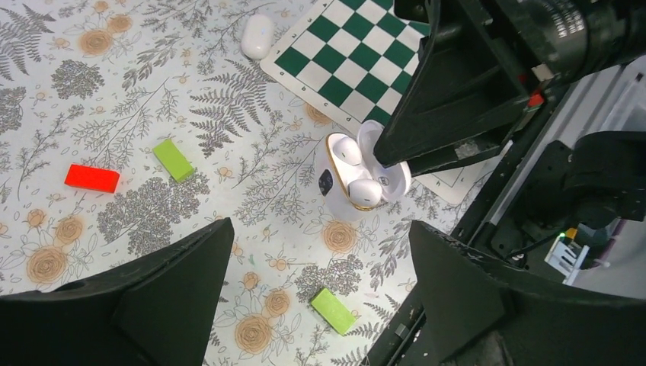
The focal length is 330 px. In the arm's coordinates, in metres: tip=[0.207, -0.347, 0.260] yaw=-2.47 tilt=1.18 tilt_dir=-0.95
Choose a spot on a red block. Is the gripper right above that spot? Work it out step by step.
Red block: at (91, 178)
Going straight down, the gripper lands at: (296, 265)
Offset right in the picture: about -0.238 m
Offset up in the picture: about 0.094 m
Picture right, in the arm's axes = (cos(yaw), sin(yaw)) = (cos(-2.47), sin(-2.47)) = (-0.783, -0.622)
Picture up, in the arm's axes = (-sin(yaw), cos(yaw)) = (0.622, -0.783)
Move = offset right * picture right + offset up * picture up = -0.238 * (-0.783, -0.622) + 0.094 * (0.622, -0.783) = (0.245, 0.074) m
Goal = tip + move = (0.207, -0.347) + (0.245, 0.074) = (0.452, -0.273) m
Distance to move = sqrt(0.245^2 + 0.074^2) = 0.256 m
Lined up (within 0.02 m)? 0.256 >= 0.02, so no
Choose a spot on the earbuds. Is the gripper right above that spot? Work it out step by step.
Earbuds: at (348, 150)
Going straight down, the gripper lands at: (296, 265)
Offset right in the picture: about 0.019 m
Offset up in the picture: about 0.048 m
Picture right, in the arm's axes = (cos(yaw), sin(yaw)) = (cos(-2.47), sin(-2.47)) = (-0.783, -0.622)
Picture up, in the arm's axes = (-sin(yaw), cos(yaw)) = (0.622, -0.783)
Move = offset right * picture right + offset up * picture up = 0.019 * (-0.783, -0.622) + 0.048 * (0.622, -0.783) = (0.015, -0.049) m
Goal = tip + move = (0.207, -0.347) + (0.015, -0.049) = (0.222, -0.396) m
Distance to move = sqrt(0.015^2 + (-0.049)^2) = 0.051 m
Lined up (within 0.02 m)? 0.051 >= 0.02, so no
